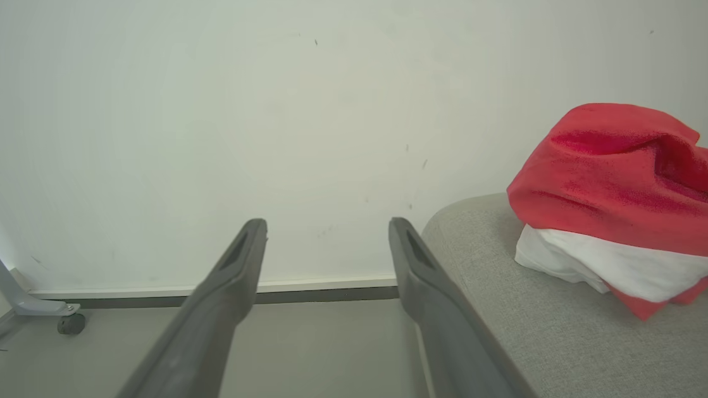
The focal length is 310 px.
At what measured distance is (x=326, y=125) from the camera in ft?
1.950

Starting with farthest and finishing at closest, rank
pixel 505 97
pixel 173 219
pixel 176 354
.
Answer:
pixel 173 219, pixel 505 97, pixel 176 354

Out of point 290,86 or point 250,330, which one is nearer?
point 290,86

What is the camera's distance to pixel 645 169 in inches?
9.44

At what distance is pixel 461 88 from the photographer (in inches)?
21.95

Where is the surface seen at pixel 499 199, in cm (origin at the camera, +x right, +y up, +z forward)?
(21.5, -0.1, 46.6)

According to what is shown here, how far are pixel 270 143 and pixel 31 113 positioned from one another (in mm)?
526

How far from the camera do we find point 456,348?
6.6 cm

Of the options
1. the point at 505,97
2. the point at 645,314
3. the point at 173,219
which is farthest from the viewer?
the point at 173,219

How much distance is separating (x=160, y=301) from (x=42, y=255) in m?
0.344

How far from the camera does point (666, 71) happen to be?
1.719 ft

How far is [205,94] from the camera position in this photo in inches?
22.84

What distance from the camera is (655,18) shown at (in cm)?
49.4

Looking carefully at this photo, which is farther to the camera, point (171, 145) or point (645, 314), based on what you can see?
point (171, 145)

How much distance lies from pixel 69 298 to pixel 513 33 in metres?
1.222

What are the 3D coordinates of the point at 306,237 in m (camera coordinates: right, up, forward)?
(-0.108, -0.088, 0.694)

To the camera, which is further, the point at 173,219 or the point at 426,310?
the point at 173,219

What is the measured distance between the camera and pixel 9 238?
2.439 feet

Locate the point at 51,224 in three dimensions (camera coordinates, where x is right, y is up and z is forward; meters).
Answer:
(-0.764, -0.062, 0.717)

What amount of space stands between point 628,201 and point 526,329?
131mm

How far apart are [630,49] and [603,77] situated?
54mm

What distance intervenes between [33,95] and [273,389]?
2.565ft

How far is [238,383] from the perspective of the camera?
0.594m
